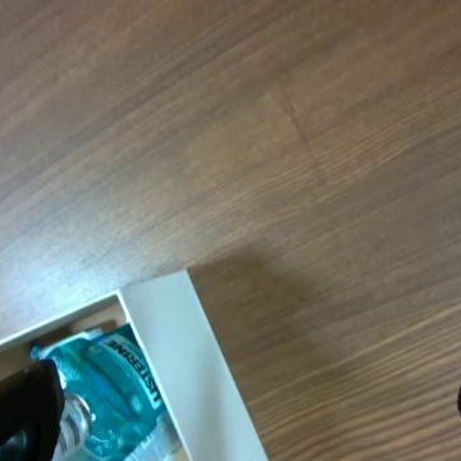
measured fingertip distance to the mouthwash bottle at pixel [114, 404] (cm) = 18
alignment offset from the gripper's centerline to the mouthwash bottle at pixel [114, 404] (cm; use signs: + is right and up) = (-9, -12)
